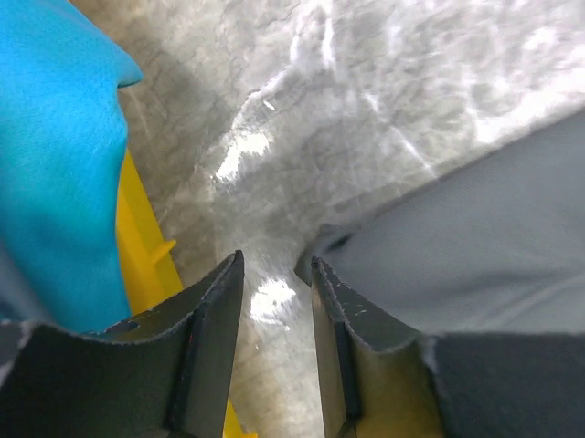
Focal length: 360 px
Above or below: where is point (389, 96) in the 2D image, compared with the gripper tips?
Above
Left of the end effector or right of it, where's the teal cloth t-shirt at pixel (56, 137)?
Left
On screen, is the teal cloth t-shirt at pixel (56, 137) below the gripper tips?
No
